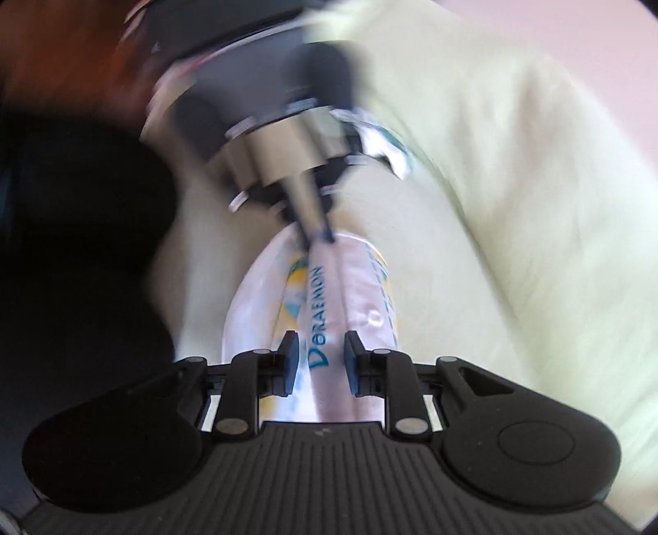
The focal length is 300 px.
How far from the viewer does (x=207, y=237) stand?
229 millimetres

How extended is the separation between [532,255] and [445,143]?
0.351m

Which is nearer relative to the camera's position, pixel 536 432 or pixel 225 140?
pixel 536 432

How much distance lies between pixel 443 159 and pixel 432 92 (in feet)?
0.649

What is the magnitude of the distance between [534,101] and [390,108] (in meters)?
0.400

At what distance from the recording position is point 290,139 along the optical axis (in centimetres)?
16.1

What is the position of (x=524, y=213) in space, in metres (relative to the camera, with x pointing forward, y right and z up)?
(0.472, 0.378, 0.098)

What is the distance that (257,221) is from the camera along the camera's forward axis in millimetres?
256

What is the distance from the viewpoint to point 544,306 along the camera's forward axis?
1.326 feet

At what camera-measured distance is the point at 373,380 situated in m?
0.097

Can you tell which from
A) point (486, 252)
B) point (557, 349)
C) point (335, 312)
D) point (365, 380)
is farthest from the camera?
point (486, 252)

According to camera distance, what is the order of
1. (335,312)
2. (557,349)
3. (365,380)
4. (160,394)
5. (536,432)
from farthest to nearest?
(557,349) → (335,312) → (365,380) → (160,394) → (536,432)

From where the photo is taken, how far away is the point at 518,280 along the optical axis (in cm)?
45.4

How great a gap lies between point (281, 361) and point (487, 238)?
570 mm

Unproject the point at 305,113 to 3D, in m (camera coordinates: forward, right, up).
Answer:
(0.153, -0.008, 0.084)

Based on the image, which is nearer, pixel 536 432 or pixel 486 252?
pixel 536 432

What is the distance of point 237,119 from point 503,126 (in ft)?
2.033

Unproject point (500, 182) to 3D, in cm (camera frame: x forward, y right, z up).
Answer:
(53.0, 36.7, 17.0)

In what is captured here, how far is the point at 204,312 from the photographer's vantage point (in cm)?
20.1

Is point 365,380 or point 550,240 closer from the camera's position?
point 365,380

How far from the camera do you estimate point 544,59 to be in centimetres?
44.4

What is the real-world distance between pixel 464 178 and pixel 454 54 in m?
0.374

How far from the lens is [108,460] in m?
0.038
